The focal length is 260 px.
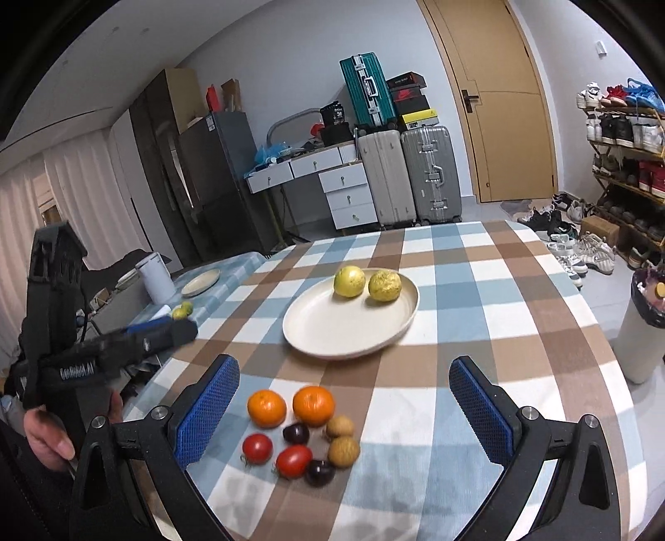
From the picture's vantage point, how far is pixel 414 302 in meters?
0.293

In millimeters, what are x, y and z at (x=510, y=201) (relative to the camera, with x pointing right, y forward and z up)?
(1339, 1645, 689)

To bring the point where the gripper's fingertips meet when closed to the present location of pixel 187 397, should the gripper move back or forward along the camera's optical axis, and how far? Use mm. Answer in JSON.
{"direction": "back", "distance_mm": 59}

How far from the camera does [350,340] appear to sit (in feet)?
0.934

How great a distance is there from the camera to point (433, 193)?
1458 millimetres

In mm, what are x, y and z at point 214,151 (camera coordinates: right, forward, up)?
(-1007, 1594, 1060)

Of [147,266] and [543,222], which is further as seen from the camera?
[543,222]

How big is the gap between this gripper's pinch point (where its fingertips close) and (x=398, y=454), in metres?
0.101

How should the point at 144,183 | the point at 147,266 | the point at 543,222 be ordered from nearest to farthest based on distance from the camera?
the point at 147,266
the point at 543,222
the point at 144,183

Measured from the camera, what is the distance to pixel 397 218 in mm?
1629

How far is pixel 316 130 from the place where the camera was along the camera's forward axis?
1.680 m

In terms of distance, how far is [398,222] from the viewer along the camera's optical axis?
1.645 metres

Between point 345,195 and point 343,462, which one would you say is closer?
point 343,462

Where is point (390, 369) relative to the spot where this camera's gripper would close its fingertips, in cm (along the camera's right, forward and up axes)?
(4.3, 10.6, -4.3)

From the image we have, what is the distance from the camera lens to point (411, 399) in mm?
199

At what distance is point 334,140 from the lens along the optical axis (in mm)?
1494

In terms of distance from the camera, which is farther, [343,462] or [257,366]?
[257,366]

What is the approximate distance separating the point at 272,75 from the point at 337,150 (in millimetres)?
1116

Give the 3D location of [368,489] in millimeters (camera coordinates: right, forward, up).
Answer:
(17, 138, -143)

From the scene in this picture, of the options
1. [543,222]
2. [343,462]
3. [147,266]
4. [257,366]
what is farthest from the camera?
[543,222]

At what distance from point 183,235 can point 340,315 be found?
2.563 metres

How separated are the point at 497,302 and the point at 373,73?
5.418 ft

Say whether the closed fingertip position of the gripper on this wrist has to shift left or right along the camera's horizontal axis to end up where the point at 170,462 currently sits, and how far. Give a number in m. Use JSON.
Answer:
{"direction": "left", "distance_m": 0.046}

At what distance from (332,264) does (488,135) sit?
77.63 inches

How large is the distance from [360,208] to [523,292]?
151.6cm

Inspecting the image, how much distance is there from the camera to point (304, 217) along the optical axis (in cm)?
223.2

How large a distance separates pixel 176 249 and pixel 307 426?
2.872 m
